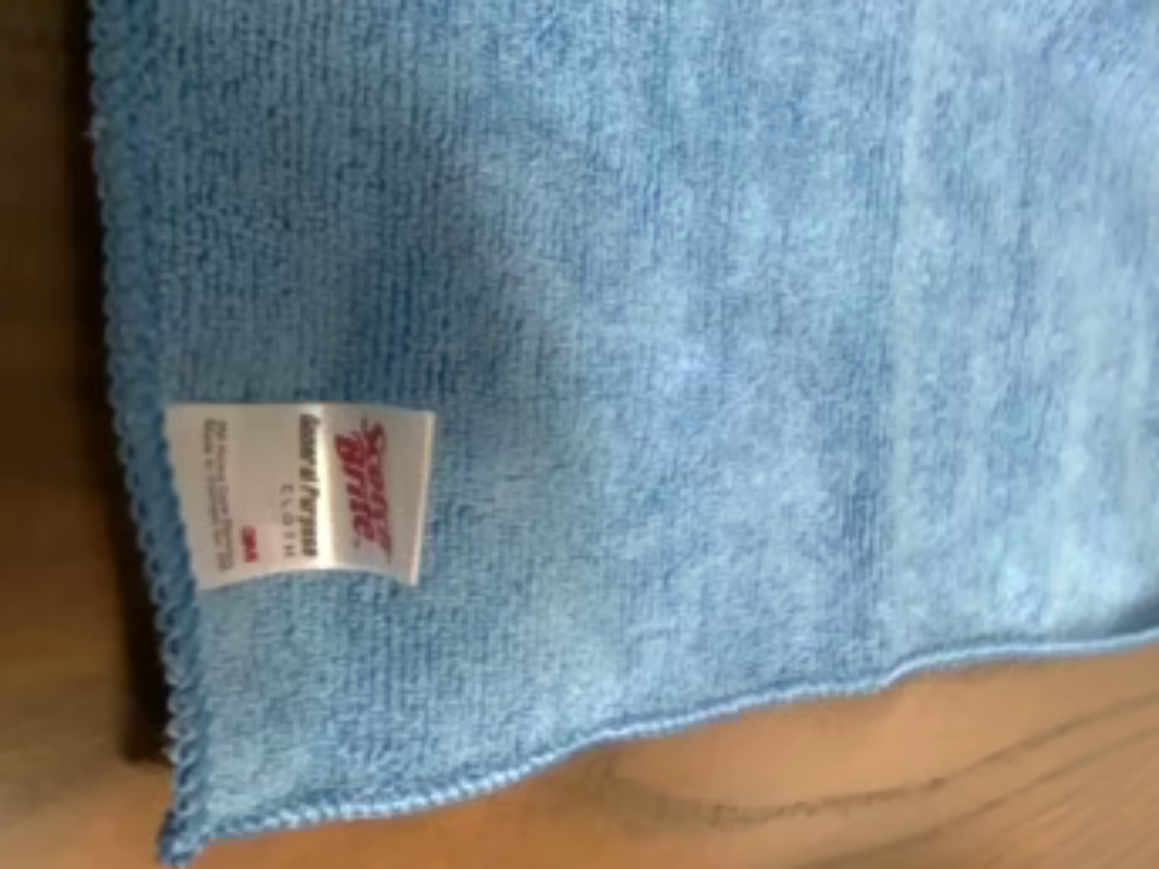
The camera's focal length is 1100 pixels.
The cloth at (790, 240) is fixed in place; which horizontal direction should the small white tag at (301, 473) be shifted to reach it?
Answer: right
Is a finger opening of 0.9 centimeters wide enough for the small white tag at (301, 473)? (Y/N)
Answer: N.
In image coordinates, must the cloth at (790, 240) move up or down to reach the small white tag at (301, 473)?
Answer: down
